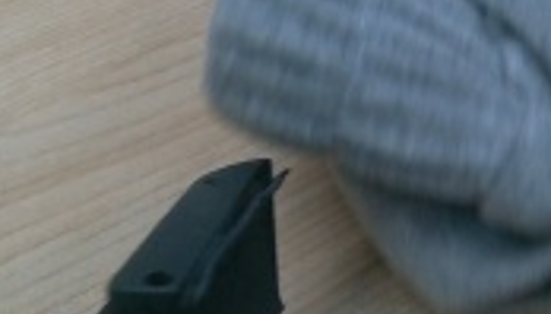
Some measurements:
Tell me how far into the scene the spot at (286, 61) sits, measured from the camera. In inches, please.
Roughly 4.3in.
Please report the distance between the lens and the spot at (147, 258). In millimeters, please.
It's roughly 77mm from the lens.
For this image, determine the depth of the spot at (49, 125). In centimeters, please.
Its depth is about 15.3cm.
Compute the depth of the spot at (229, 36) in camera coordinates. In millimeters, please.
About 112mm.
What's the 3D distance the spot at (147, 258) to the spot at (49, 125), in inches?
Straight line: 3.3in.
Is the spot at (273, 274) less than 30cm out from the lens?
yes
